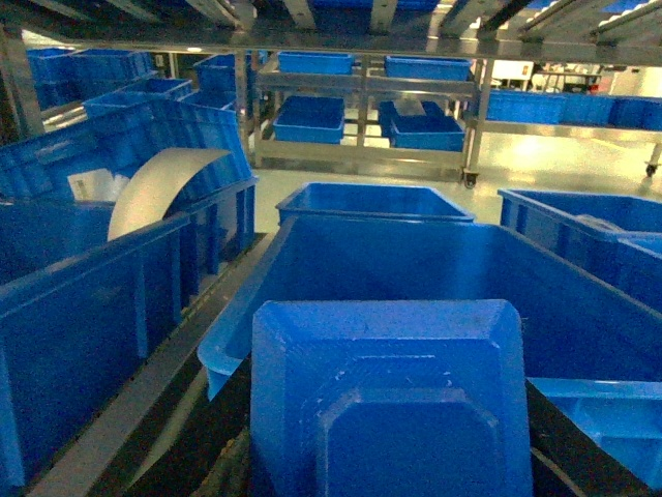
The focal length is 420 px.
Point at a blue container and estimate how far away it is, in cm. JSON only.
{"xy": [380, 398], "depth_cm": 6.0}
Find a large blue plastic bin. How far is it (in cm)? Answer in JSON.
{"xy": [316, 199], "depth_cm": 106.9}
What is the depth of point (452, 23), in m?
0.765
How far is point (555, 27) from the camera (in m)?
0.742
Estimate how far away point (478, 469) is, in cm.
6.2
